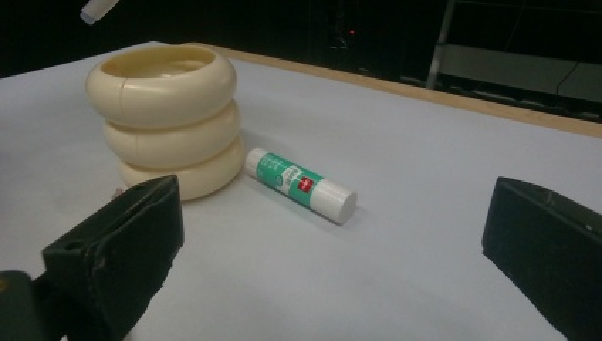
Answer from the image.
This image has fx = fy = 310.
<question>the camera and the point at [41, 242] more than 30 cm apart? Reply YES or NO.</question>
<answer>NO</answer>
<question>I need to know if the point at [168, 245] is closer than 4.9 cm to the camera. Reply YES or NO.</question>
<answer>NO</answer>
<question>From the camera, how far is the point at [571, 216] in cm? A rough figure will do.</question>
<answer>6</answer>
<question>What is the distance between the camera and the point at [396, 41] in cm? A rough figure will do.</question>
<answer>179</answer>
